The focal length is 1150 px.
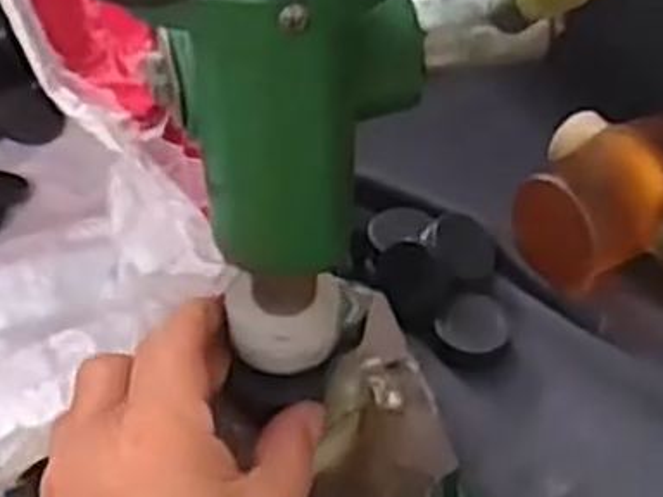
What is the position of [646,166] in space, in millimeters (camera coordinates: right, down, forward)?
(140, -37, 505)

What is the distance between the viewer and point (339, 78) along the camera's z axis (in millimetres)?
322

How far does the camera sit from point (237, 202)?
34.7cm

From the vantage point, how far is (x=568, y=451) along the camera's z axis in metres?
0.46

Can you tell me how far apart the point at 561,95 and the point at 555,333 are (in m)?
0.18

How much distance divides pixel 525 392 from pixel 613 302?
0.232 ft

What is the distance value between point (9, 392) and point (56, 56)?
0.427 feet

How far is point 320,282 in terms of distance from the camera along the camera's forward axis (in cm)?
39.3

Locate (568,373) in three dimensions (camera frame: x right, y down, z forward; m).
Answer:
(0.103, 0.054, 0.489)

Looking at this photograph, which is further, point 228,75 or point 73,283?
point 73,283

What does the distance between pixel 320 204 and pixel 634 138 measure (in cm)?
21.8

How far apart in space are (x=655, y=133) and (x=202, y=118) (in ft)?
0.86

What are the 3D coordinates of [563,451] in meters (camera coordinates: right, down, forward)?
(0.096, 0.083, 0.464)

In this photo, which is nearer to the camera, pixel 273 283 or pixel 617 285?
pixel 273 283

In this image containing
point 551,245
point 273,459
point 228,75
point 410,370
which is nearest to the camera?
point 228,75

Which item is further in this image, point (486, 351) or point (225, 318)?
point (486, 351)

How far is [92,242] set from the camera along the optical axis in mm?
495

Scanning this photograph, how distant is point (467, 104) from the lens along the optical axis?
2.053ft

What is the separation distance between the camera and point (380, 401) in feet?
1.45

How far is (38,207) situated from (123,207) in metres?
0.10

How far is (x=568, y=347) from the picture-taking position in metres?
0.50

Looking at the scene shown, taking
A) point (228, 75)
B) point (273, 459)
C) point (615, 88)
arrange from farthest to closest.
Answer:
point (615, 88) → point (273, 459) → point (228, 75)

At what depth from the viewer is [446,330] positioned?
496 mm
